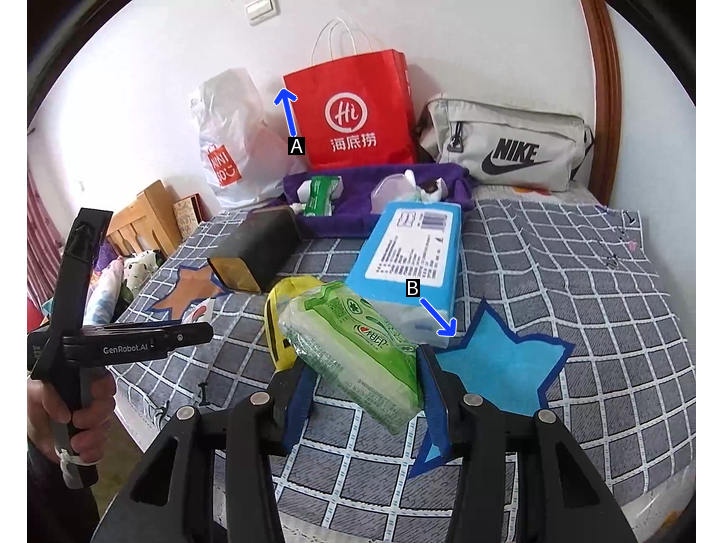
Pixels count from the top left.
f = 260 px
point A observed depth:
0.493 m
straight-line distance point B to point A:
0.665 m
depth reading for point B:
0.224 m
